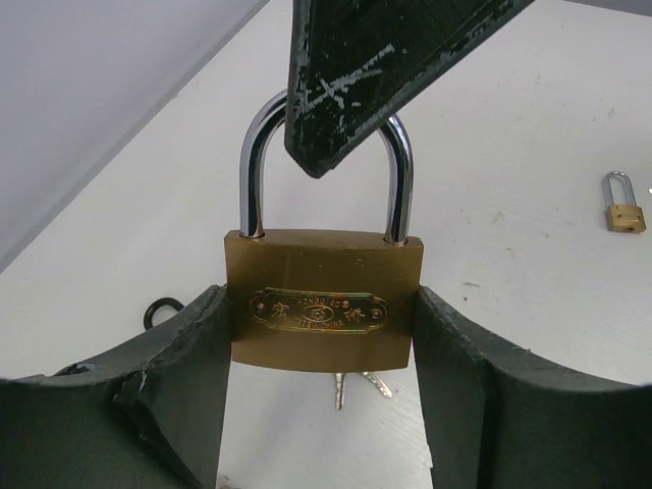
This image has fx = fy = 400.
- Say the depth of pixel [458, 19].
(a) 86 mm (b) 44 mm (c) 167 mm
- a
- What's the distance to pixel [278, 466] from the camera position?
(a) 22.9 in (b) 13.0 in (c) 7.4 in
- b
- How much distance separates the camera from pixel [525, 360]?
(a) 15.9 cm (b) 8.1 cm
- b
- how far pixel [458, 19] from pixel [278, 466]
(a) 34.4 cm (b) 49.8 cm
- a
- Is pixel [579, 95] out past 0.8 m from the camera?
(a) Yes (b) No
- b
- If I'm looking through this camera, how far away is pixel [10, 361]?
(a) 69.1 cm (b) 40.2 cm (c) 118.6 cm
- b
